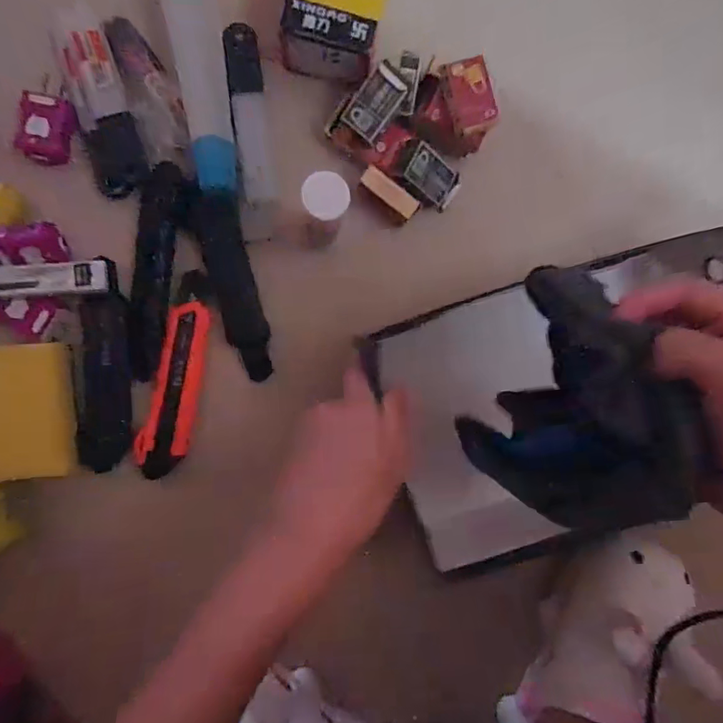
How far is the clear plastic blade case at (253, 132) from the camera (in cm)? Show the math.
Edges: (240, 23), (263, 240)
Physical size across the line of sight ≈ 16.7 cm
Size in pixels = √((263 − 240)² + (240 − 23)²) = 218 px
Focal length ≈ 500 px
Depth = focal length × physical size ÷ size in pixels = 500 × 16.7 ÷ 218 = 38.3 cm
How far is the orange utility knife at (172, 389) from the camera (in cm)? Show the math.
Edges: (200, 301), (152, 479)
Physical size across the line of sight ≈ 14.7 cm
Size in pixels = √((200 − 152)² + (479 − 301)²) = 184 px
Depth = focal length × physical size ÷ size in pixels = 500 × 14.7 ÷ 184 = 39.9 cm
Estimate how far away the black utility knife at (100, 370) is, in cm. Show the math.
Edges: (105, 294), (104, 472)
Physical size across the line of sight ≈ 13.8 cm
Size in pixels = √((105 − 104)² + (472 − 294)²) = 178 px
Depth = focal length × physical size ÷ size in pixels = 500 × 13.8 ÷ 178 = 38.8 cm
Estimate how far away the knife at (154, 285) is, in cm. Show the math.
Edges: (166, 161), (141, 382)
Physical size across the line of sight ≈ 17.3 cm
Size in pixels = √((166 − 141)² + (382 − 161)²) = 222 px
Depth = focal length × physical size ÷ size in pixels = 500 × 17.3 ÷ 222 = 39.0 cm
